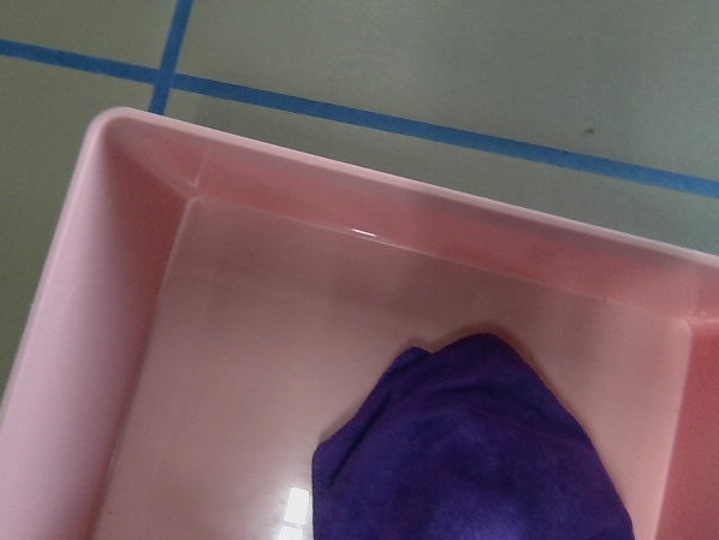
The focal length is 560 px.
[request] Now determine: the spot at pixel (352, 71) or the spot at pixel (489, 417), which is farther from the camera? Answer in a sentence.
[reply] The spot at pixel (352, 71) lies farther out.
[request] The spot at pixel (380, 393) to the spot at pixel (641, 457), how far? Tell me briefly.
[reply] 150 millimetres
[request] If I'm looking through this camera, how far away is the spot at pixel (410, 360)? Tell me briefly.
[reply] 312 millimetres.
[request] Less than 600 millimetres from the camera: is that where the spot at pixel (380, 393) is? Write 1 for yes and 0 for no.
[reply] 1
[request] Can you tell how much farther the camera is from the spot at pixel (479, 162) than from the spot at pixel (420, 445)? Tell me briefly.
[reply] 60 millimetres.
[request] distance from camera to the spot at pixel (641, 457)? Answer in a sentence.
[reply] The camera is 308 millimetres from the spot at pixel (641, 457).
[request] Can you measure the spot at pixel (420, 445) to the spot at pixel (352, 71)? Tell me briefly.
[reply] Somewhere around 222 millimetres.
